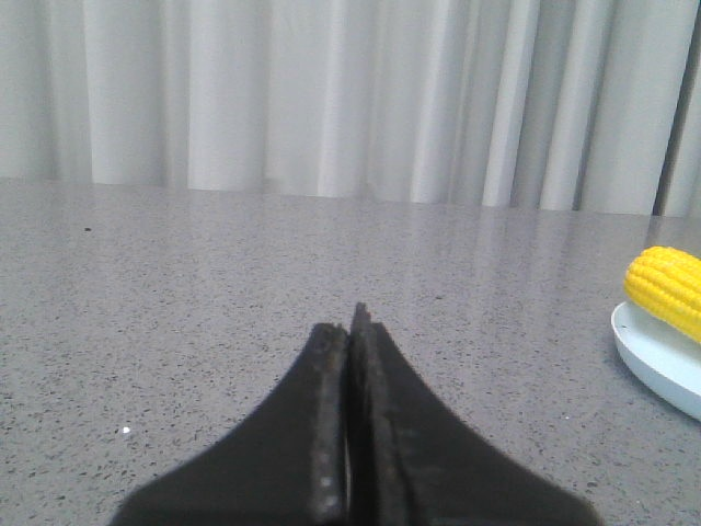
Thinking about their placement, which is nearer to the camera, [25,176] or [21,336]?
[21,336]

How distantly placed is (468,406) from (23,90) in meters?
0.706

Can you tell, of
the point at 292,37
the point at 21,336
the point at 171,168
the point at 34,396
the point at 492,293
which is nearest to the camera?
the point at 34,396

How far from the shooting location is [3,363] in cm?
30.4

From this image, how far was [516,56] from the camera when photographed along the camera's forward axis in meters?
0.700

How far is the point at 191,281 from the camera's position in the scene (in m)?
0.432

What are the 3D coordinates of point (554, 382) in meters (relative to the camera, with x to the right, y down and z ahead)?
(0.121, 0.086, 0.321)

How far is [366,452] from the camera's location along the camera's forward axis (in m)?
0.084

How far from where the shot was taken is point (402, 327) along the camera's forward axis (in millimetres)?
377

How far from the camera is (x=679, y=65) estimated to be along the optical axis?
713 millimetres

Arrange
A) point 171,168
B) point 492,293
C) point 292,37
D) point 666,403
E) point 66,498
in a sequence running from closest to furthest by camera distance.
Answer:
point 66,498, point 666,403, point 492,293, point 292,37, point 171,168

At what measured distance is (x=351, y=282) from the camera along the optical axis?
450 millimetres

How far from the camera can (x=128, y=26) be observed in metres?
0.686

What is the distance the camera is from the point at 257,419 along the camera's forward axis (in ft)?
0.257

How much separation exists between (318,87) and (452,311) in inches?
16.29

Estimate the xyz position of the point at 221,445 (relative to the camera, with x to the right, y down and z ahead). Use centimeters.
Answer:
(-1.7, 2.7, 7.0)

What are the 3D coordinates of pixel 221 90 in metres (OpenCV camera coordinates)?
(-0.169, -0.194, 0.704)

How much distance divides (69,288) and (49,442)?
18.6 centimetres

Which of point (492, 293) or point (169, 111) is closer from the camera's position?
point (492, 293)

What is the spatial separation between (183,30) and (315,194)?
0.881ft

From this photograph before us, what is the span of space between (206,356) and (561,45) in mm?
626

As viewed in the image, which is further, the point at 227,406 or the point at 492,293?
the point at 492,293

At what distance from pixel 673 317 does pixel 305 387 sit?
0.347 m
